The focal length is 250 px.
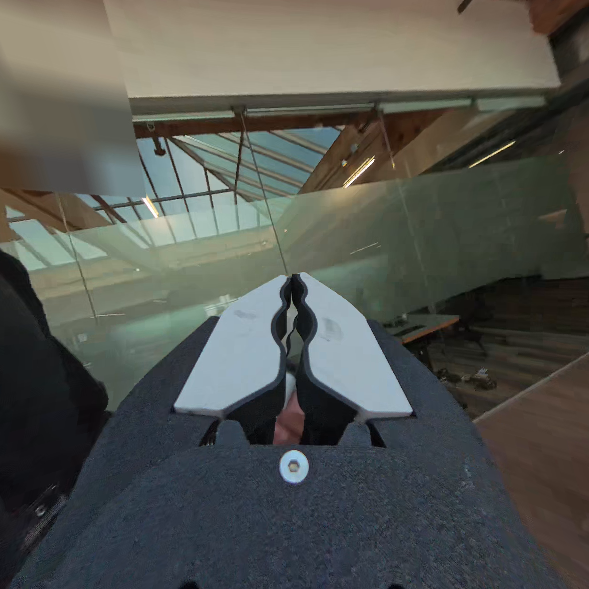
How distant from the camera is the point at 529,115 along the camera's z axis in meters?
2.203

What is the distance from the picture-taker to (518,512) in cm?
116.0

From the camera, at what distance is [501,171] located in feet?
6.672

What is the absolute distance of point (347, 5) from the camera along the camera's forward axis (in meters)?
1.611

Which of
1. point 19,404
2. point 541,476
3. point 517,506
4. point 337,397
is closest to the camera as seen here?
point 337,397

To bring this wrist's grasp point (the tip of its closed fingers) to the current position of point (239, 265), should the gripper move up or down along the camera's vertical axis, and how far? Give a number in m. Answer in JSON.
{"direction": "up", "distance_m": 0.152}

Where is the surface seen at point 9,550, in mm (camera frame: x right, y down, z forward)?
(-415, 372, 359)

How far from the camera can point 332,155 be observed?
226.2 centimetres

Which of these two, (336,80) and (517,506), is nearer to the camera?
(517,506)

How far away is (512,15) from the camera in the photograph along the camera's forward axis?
210.4 centimetres

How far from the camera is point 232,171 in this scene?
3.120 m

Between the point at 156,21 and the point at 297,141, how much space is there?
1.065 meters

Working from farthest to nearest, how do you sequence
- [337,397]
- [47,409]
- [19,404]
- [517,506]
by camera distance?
[517,506], [47,409], [19,404], [337,397]

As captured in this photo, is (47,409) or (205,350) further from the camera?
(47,409)

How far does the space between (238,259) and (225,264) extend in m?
0.074

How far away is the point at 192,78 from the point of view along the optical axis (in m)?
1.296

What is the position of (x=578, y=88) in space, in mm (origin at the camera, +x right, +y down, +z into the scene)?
(3201, -2323, 2786)

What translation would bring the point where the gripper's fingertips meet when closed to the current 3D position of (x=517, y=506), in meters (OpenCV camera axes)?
(1.066, 1.022, 1.039)

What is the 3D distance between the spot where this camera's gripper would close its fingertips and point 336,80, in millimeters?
1959

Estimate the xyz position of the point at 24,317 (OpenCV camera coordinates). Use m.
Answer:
(-0.485, 0.042, 0.443)

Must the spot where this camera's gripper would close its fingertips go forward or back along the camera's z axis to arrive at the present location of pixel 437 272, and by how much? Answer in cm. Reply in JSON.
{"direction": "forward", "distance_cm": 164.0}

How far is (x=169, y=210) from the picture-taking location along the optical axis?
345.8cm

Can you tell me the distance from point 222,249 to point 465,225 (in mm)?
1801

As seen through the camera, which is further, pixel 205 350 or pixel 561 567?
pixel 561 567

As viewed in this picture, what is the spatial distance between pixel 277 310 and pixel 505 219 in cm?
265.3

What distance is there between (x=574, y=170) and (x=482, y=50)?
11.775 ft

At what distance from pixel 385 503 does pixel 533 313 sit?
4.068 m
